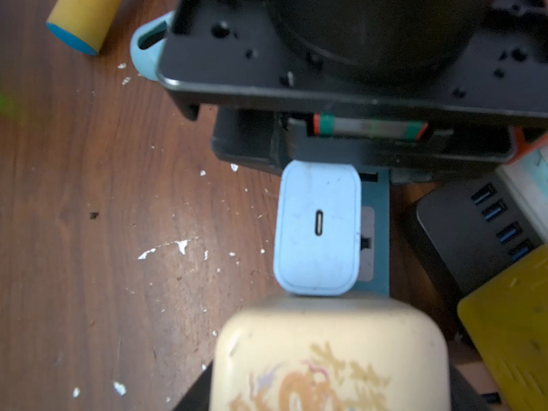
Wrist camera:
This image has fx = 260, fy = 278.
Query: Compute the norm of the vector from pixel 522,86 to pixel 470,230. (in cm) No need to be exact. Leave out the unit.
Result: 9
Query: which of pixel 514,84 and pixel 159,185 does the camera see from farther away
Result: pixel 159,185
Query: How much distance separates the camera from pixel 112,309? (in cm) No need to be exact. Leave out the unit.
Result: 17
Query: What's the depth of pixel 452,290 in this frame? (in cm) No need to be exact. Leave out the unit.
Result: 13
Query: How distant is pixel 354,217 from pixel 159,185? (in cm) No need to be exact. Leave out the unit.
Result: 15
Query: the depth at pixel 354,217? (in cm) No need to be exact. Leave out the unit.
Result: 8
